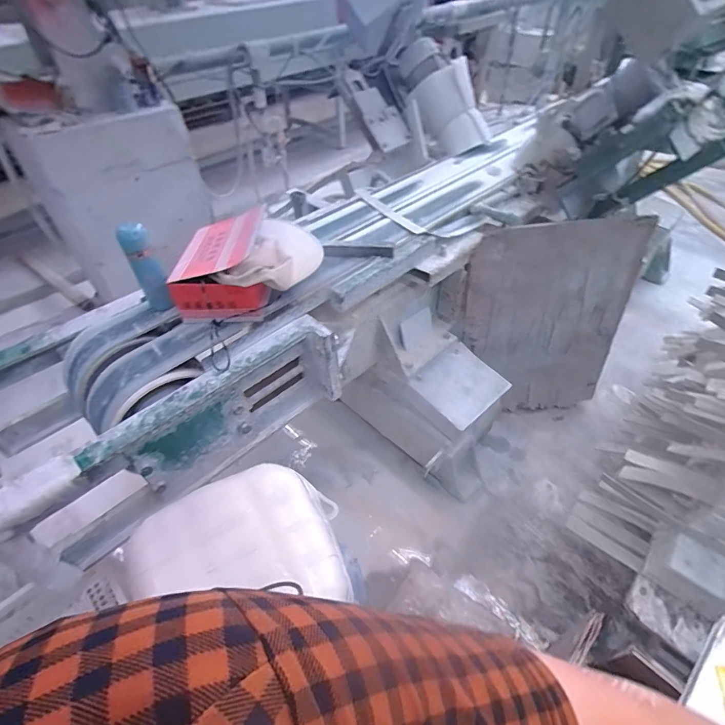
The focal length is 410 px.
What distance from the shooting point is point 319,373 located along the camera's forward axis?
1.048 metres

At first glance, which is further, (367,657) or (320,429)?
(320,429)

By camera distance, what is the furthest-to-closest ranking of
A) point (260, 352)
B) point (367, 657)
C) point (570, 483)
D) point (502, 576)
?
point (570, 483) → point (502, 576) → point (260, 352) → point (367, 657)

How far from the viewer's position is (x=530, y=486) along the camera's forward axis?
1459mm

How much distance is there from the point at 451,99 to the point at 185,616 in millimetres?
1969

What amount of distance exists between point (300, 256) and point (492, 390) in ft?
2.432

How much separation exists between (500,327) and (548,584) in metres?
0.814

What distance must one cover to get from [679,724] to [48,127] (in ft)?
6.826

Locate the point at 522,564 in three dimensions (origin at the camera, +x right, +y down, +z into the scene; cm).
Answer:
(49.4, 62.6, 128.0)

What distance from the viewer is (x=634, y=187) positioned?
1162mm

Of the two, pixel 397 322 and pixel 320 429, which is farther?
pixel 320 429

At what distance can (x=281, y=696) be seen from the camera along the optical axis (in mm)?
122

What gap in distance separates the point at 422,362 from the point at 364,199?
0.592m

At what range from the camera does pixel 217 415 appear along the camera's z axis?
35.79 inches

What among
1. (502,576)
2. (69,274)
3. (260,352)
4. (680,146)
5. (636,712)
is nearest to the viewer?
(636,712)

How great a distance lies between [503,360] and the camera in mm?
1527

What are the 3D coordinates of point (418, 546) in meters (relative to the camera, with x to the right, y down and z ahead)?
(0.189, 0.619, 1.390)

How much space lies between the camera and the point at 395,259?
1.133 meters

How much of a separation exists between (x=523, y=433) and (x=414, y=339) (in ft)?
1.981

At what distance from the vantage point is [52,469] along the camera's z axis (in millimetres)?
722

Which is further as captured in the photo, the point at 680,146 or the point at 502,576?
the point at 502,576

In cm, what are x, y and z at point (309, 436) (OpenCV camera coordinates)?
(-19.9, 27.5, 154.8)

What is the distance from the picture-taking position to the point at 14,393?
1.003 m
